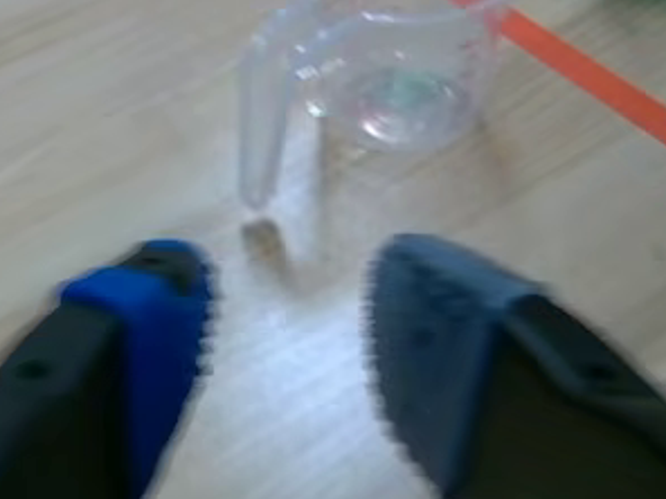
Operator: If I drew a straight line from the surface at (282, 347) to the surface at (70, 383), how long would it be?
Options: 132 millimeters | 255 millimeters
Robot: 255 millimeters
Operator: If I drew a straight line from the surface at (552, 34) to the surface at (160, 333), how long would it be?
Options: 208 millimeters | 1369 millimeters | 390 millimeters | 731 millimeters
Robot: 390 millimeters
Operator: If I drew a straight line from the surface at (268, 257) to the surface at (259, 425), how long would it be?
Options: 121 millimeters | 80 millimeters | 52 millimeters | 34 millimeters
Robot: 80 millimeters
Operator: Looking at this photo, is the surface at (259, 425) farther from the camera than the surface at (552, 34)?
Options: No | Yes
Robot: No
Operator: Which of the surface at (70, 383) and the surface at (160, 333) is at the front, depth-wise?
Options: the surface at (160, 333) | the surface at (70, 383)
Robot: the surface at (70, 383)
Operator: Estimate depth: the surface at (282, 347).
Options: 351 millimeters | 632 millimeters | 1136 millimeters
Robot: 351 millimeters
